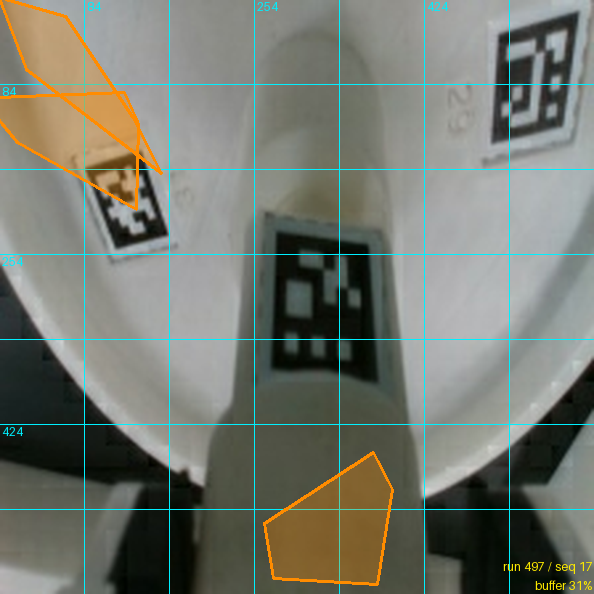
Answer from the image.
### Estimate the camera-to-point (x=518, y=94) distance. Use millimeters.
about 121 mm

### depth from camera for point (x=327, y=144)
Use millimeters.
about 87 mm

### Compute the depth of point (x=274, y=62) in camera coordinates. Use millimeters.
about 115 mm

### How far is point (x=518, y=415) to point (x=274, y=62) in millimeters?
about 114 mm

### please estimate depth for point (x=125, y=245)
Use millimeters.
about 148 mm

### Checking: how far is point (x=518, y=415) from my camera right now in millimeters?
about 155 mm

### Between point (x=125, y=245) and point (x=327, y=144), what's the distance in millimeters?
about 91 mm

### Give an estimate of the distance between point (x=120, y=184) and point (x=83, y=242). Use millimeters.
about 20 mm

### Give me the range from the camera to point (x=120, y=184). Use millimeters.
about 138 mm

